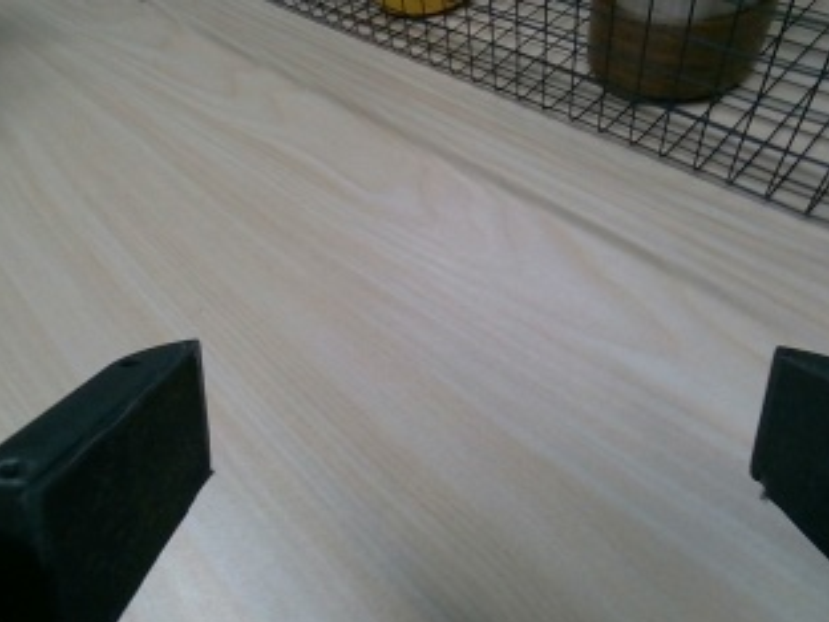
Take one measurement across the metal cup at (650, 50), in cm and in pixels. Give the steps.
Physical size ≈ 6.3 cm
Edge pixels: (588, 50), (758, 50)
Size in the image = 758 - 588 = 170 px
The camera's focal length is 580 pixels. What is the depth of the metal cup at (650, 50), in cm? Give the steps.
Distance = focal length * physical size / size in the image = 580 * 6.3 / 170 = 21.5 cm
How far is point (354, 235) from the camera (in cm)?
21.8
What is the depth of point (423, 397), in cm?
17.4
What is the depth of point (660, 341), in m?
0.172
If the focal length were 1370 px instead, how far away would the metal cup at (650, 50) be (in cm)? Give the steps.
Distance = focal length * physical size / size in the image = 1370 * 6.3 / 170 = 50.8 cm
